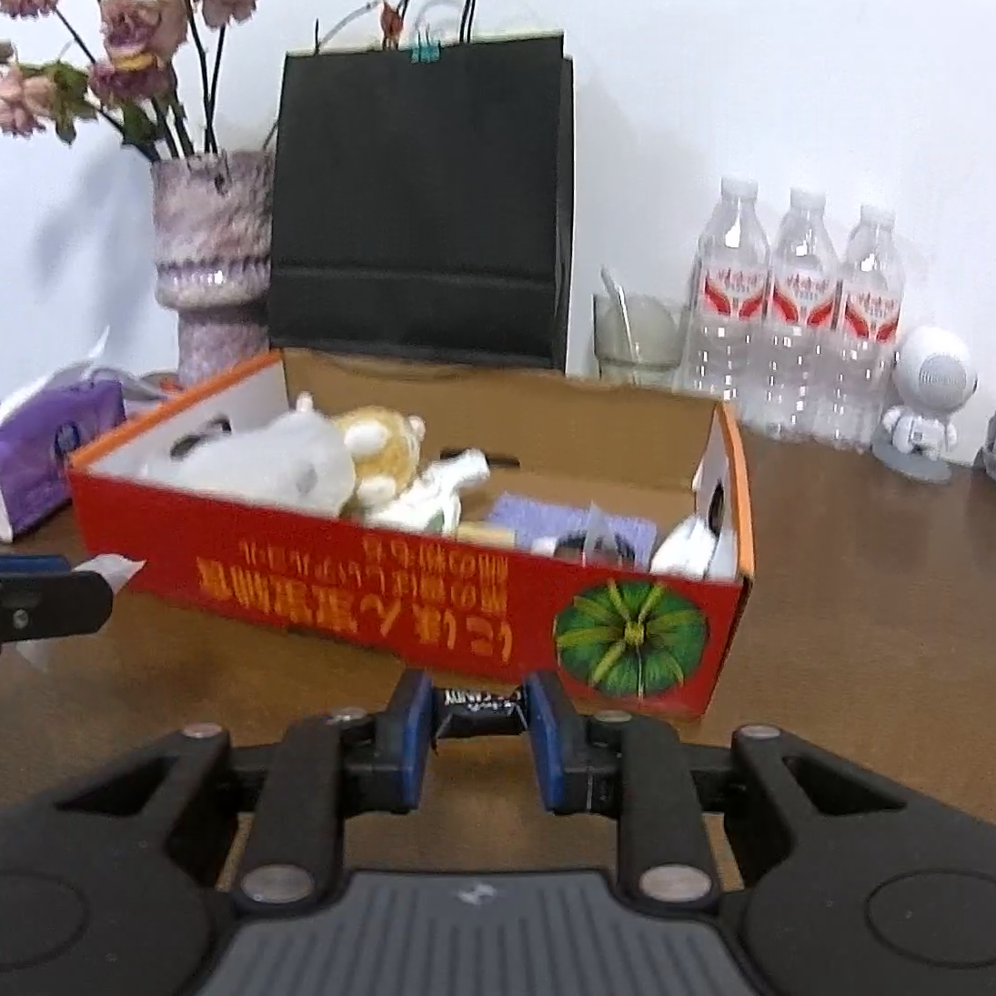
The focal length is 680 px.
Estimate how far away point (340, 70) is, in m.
0.464
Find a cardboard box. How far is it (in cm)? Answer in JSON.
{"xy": [630, 450], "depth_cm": 44.9}
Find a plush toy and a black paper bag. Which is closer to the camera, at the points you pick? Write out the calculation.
Plush toy: pixel (383, 442), depth ≈ 35.8 cm
Black paper bag: pixel (423, 179), depth ≈ 48.7 cm
Compare the depths: 35.8 < 48.7
Answer: plush toy
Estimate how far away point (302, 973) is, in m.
0.044
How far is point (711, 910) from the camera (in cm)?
5.3
